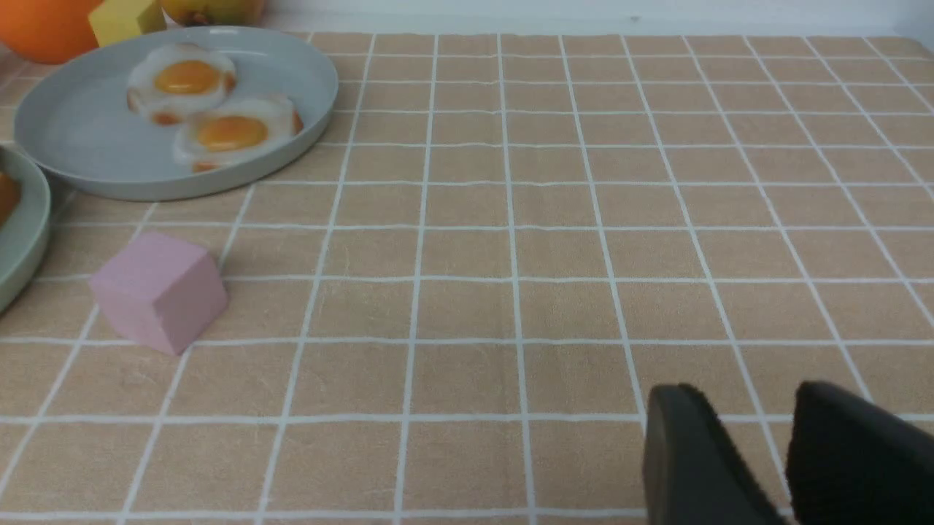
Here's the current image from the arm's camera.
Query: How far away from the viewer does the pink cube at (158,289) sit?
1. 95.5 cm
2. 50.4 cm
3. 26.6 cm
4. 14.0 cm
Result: 3
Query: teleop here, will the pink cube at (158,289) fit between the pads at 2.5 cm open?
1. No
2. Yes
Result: 1
